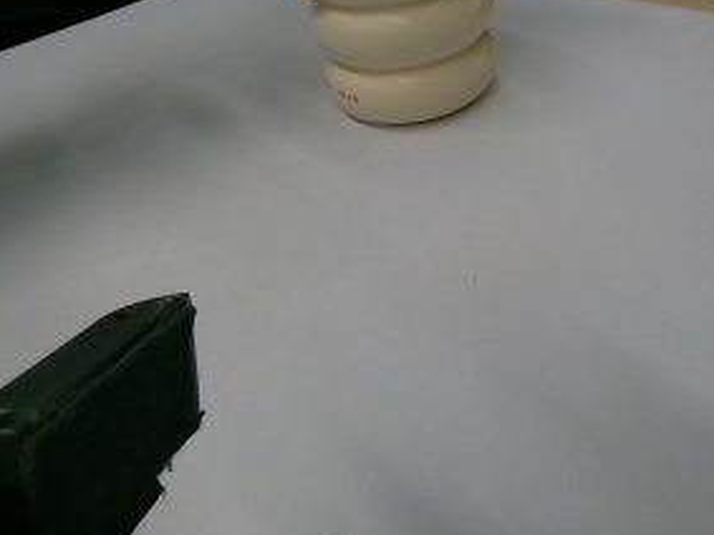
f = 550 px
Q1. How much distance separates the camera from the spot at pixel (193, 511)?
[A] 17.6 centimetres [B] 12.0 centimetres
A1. [A]

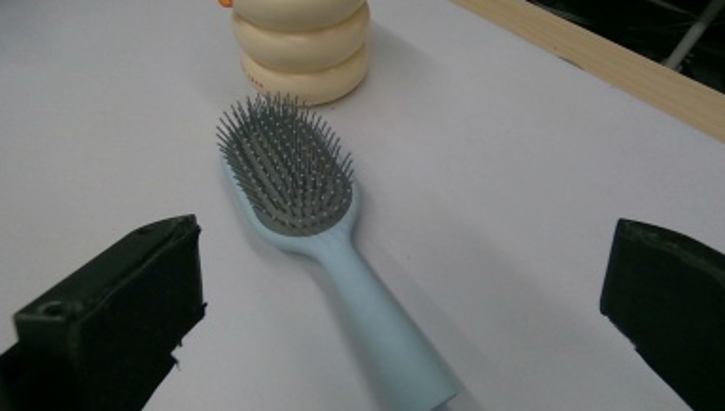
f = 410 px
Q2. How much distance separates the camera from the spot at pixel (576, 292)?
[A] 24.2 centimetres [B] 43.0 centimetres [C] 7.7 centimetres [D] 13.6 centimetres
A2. [A]

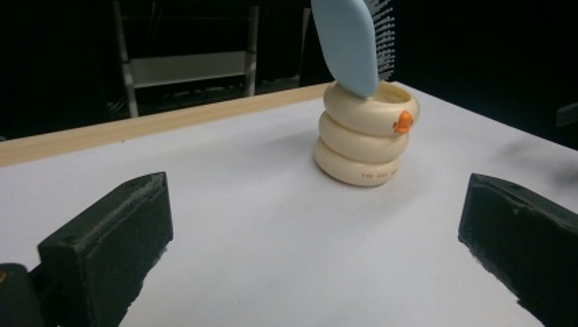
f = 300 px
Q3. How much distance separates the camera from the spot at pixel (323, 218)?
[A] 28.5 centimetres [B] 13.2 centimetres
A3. [A]

